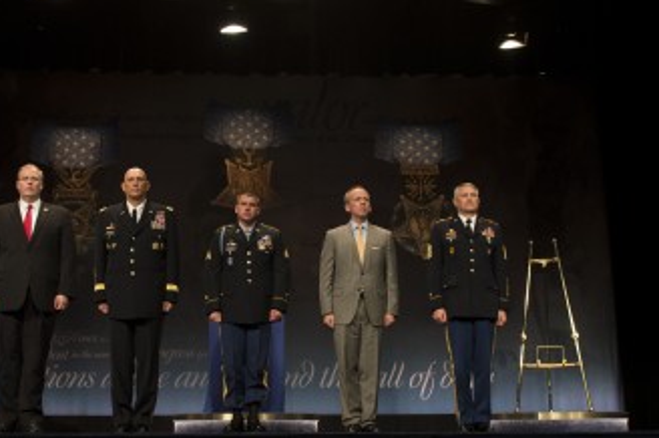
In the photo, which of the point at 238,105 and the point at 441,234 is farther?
the point at 238,105

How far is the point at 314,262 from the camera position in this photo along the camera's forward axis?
27.6ft

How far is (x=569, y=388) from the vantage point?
851cm

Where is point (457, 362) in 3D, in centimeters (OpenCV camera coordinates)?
(71, 80, 554)

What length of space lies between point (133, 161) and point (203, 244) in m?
0.96

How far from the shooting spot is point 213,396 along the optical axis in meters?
6.90

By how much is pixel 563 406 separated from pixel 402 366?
140 centimetres

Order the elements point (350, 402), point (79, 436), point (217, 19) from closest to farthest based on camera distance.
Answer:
1. point (79, 436)
2. point (350, 402)
3. point (217, 19)

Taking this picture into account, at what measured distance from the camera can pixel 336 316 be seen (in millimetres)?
5578

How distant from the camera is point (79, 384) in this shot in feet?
26.6

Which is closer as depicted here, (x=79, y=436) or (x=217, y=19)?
(x=79, y=436)

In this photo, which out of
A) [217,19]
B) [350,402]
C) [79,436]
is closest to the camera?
[79,436]

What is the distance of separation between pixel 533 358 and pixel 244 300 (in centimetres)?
381

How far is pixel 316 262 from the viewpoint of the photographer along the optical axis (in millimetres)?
8398

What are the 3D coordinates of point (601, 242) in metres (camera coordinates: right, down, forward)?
(2.39, 0.21, 8.79)

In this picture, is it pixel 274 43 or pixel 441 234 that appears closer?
pixel 441 234

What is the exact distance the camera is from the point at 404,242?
858 cm

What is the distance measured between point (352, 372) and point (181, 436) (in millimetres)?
1831

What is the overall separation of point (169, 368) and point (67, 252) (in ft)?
10.8

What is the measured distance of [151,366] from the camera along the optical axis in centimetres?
512

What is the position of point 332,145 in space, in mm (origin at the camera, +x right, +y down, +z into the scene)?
(25, -645, 8727)

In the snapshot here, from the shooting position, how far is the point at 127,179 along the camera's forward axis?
524cm

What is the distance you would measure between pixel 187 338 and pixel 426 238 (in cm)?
223
